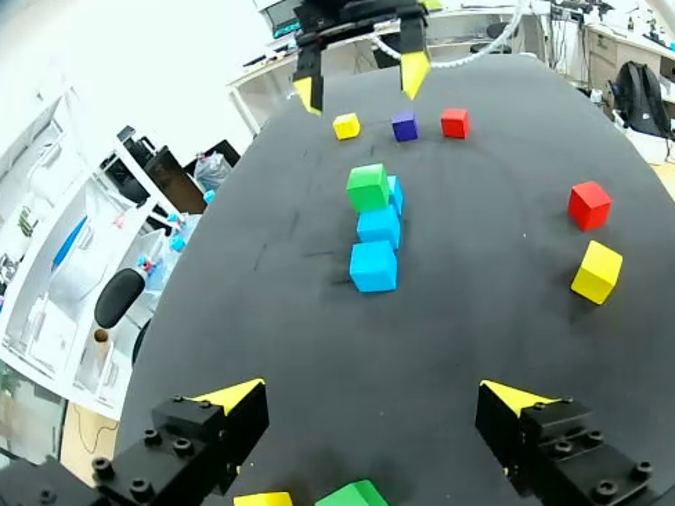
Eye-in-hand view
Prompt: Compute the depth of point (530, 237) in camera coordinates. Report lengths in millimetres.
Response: 210 millimetres

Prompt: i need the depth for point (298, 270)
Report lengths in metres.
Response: 0.290 metres

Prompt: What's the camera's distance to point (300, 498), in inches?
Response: 5.9 inches

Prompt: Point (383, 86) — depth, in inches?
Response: 22.1 inches

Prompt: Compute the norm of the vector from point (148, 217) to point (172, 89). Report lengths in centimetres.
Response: 119.4 centimetres

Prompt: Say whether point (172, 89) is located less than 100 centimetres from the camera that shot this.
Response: no

